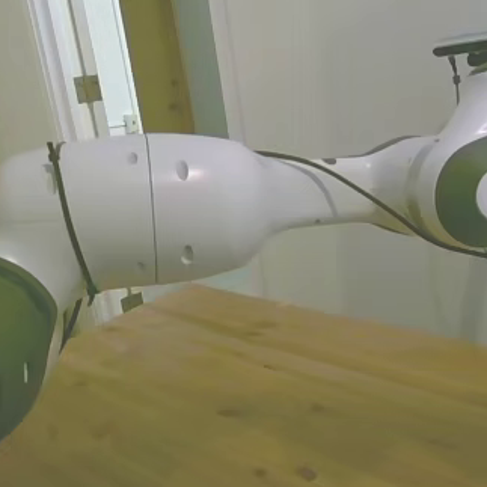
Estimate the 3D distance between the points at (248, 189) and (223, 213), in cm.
2.7
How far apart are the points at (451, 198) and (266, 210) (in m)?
0.141
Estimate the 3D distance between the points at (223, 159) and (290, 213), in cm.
13.3
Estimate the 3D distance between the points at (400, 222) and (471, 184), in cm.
10.0
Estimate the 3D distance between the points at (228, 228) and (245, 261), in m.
0.043
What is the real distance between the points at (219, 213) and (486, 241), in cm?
21.3
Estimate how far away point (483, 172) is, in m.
0.440
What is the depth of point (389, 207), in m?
0.535
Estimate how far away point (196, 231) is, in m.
0.386
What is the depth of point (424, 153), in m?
0.489
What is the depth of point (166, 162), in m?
0.386
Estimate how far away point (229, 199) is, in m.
0.393
